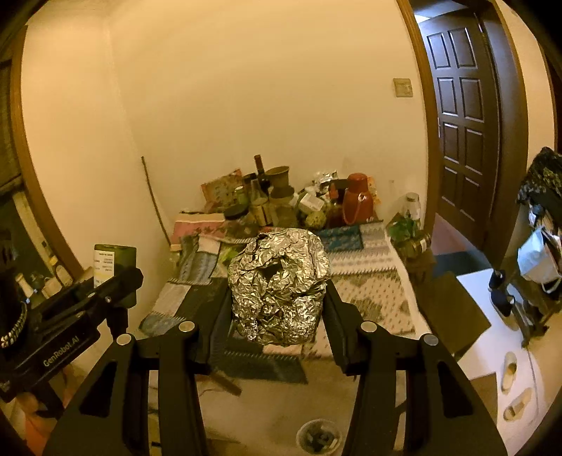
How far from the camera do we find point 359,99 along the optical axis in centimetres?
72.5

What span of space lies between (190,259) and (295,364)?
501 millimetres

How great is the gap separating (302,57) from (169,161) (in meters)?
0.830

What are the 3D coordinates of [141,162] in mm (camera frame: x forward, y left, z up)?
(1019, 774, 399)

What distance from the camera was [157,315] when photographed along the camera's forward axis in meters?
0.550

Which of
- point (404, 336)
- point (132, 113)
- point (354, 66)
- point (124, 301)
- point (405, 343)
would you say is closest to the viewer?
point (405, 343)

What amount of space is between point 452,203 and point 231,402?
2.252 meters

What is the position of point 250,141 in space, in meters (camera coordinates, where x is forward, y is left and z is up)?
(0.899, 0.112, 0.403)

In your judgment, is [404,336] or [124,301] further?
[404,336]

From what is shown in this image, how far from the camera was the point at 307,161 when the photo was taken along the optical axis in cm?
91.4

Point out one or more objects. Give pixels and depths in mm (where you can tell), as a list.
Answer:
- door [464, 115]
- crumpled foil ball [277, 284]: 96 mm
- table [368, 291]: 477 mm
- flask [357, 198]: 625 mm

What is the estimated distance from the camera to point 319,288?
0.096 metres

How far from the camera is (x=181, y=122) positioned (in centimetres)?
87.9

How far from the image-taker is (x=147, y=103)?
827 mm

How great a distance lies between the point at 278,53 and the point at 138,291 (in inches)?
52.83

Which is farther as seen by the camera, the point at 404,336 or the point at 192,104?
the point at 192,104

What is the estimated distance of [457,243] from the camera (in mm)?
1344

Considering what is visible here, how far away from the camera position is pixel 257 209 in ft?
2.597
